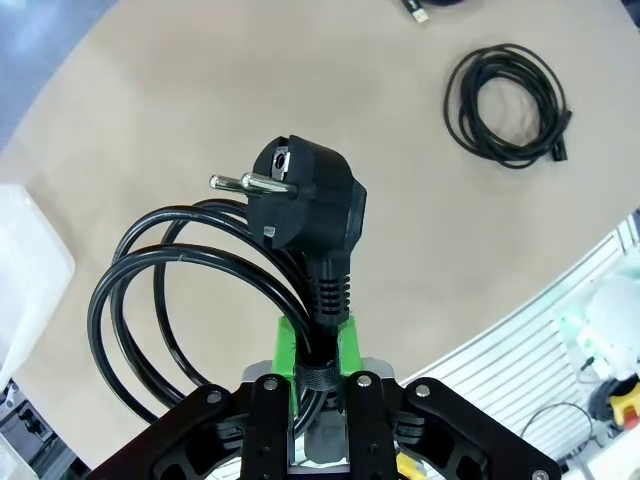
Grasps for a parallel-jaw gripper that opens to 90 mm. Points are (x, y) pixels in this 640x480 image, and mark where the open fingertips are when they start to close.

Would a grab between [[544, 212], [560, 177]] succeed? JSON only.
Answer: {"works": false, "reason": "misses"}

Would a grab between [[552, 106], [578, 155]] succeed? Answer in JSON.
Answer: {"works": false, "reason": "finger_hits_object"}

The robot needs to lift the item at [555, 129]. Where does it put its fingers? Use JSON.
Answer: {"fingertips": [[484, 168], [503, 132]]}

